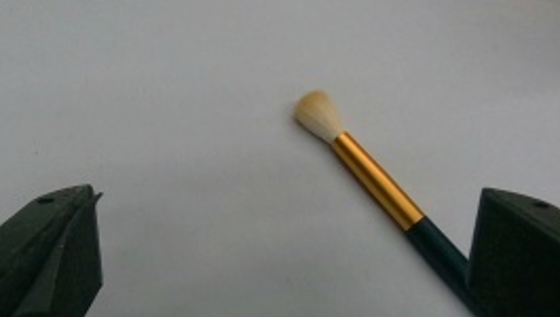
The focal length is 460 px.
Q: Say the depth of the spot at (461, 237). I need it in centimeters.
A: It's about 14.3 cm away.
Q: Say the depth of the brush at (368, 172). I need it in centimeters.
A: It's about 14.3 cm away.
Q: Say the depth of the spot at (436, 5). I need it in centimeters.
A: It's about 19.6 cm away.
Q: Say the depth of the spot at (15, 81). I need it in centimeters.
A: It's about 14.3 cm away.
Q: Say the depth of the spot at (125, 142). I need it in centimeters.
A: It's about 13.9 cm away.
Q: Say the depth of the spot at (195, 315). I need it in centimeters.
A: It's about 11.7 cm away.
